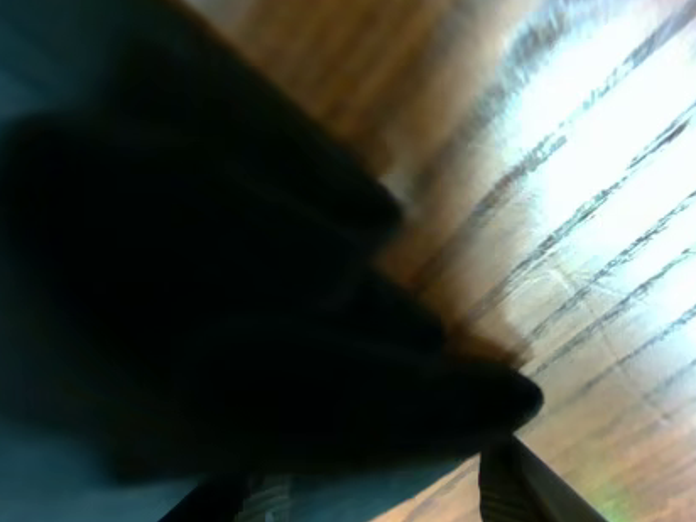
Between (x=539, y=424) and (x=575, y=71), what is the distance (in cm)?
7.2

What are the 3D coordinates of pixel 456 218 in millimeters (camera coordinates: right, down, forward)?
(16, -6, 78)

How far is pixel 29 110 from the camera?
2.72 inches

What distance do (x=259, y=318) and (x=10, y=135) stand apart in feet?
0.135

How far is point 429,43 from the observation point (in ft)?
0.206

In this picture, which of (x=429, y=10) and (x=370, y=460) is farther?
(x=370, y=460)

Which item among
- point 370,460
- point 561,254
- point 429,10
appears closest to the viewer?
point 429,10

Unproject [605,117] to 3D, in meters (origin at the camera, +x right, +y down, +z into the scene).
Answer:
(0.033, -0.018, 0.067)

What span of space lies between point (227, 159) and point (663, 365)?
84 mm

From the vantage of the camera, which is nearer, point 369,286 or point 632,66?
point 632,66

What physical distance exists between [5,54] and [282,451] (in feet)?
0.251

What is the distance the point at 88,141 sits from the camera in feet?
0.234

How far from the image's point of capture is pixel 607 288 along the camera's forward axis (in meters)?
0.085

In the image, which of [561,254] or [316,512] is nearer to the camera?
[561,254]

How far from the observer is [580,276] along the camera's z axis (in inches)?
3.31

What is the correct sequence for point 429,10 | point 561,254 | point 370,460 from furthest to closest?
point 370,460
point 561,254
point 429,10

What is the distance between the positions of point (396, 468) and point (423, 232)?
56mm

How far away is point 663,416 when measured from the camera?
0.348 feet

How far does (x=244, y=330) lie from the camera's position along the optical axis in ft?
0.291

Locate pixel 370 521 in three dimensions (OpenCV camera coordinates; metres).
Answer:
(0.006, 0.063, 0.133)

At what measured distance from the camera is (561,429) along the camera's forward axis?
110mm

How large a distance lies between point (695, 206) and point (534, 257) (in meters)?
0.023

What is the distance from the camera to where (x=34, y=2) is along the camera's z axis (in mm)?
62
